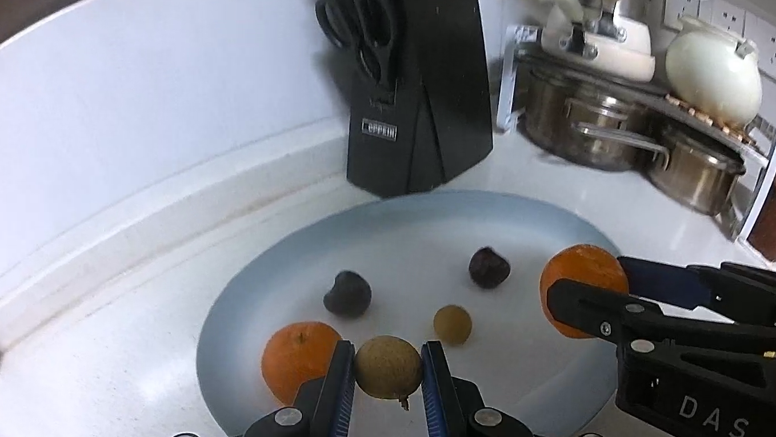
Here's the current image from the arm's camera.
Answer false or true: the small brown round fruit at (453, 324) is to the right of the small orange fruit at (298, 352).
true
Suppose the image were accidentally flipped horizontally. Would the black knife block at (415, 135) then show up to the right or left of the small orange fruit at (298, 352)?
left
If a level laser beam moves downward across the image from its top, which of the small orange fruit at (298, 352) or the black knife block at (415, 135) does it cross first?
the black knife block
